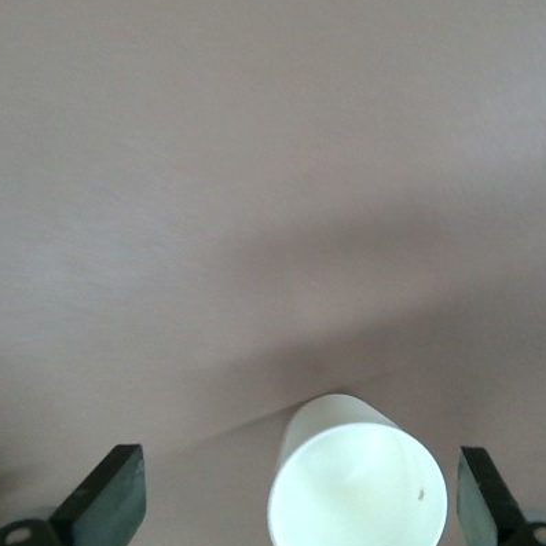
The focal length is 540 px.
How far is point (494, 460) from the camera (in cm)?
32.7
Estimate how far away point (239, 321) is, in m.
0.30
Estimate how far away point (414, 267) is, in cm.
31.4
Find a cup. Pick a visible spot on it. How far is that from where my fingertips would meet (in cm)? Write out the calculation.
Where the fingertips would meet: pixel (301, 475), depth ~ 16.4 cm
Cup: pixel (359, 488), depth ~ 30.4 cm
Ahead = object depth - fingertip depth = 30.4 - 16.4 = 14.0 cm
Right of the fingertips ~ 2.5 cm
Down from the fingertips ~ 6.1 cm
Straight-line distance = sqrt(ahead**2 + right**2 + down**2) = sqrt(14.0**2 + 2.5**2 + 6.1**2) = 15.5 cm
